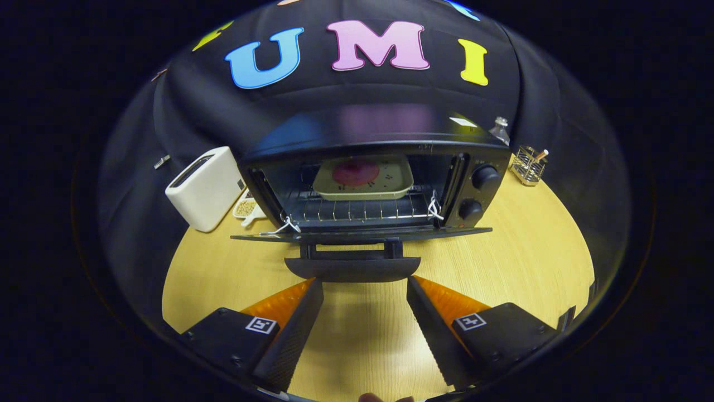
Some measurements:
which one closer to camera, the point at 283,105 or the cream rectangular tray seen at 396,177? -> The cream rectangular tray seen at 396,177 is closer.
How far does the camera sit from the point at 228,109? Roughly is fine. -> Looks like 19 inches.
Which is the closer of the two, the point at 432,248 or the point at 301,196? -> Pretty sure it's the point at 432,248.
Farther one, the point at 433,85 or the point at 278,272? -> My answer is the point at 433,85.
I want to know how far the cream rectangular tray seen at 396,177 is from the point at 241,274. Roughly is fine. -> ~14 inches
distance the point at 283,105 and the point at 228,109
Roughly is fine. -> Close to 10 inches.
